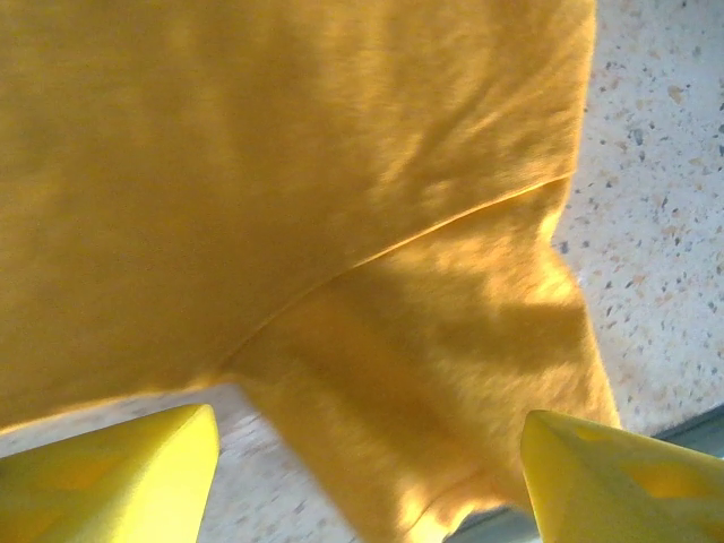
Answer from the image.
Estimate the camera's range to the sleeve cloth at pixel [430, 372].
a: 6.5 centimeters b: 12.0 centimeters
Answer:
b: 12.0 centimeters
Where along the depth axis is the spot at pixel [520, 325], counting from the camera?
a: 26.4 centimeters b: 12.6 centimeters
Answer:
b: 12.6 centimeters
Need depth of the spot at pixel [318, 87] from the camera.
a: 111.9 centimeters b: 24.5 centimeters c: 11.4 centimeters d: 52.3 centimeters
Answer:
c: 11.4 centimeters
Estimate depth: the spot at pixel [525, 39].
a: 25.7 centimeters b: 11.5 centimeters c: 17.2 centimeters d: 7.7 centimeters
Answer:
b: 11.5 centimeters
